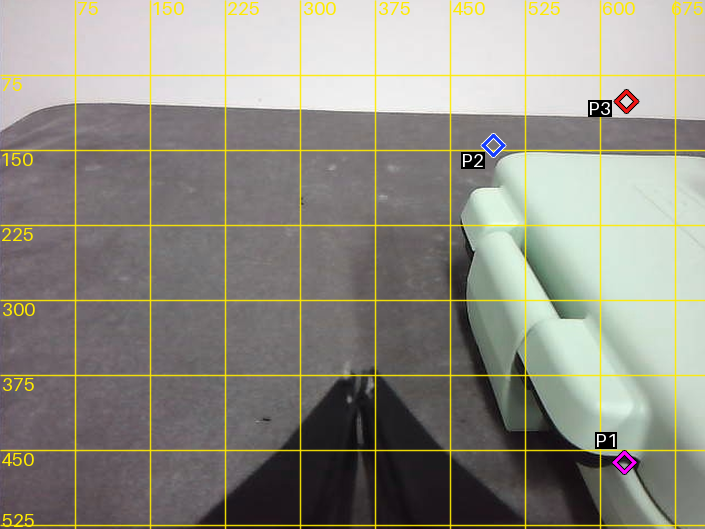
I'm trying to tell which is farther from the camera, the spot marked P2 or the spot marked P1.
the spot marked P2
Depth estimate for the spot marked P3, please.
0.698 m
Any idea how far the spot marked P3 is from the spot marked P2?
0.251 m
